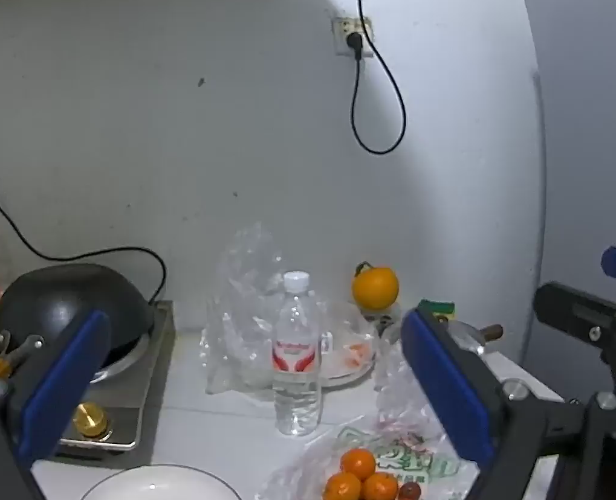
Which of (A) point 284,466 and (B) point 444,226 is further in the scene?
(B) point 444,226

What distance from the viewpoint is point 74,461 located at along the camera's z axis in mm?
354

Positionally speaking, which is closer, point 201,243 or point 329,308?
point 329,308

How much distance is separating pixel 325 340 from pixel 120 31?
736mm

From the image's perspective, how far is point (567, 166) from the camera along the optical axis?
584mm

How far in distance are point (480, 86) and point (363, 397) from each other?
2.510 feet

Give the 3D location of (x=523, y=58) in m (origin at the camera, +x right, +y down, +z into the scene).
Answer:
(0.634, -0.504, 0.814)

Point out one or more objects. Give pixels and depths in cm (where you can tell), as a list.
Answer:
- black wok [72,308]
- dish [346,355]: 57.7 cm
- water bottle [297,355]

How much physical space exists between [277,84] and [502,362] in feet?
2.32

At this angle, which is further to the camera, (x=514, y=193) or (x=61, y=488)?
(x=514, y=193)

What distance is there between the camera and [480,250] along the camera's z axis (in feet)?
2.92

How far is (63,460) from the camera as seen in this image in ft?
1.15

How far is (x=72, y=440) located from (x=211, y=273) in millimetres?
481

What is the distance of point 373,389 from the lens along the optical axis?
1.890 feet

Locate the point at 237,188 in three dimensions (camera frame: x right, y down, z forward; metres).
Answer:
(-0.143, -0.126, 0.738)

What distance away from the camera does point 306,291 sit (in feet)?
1.46

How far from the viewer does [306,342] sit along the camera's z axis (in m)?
0.43

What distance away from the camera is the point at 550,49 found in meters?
0.55
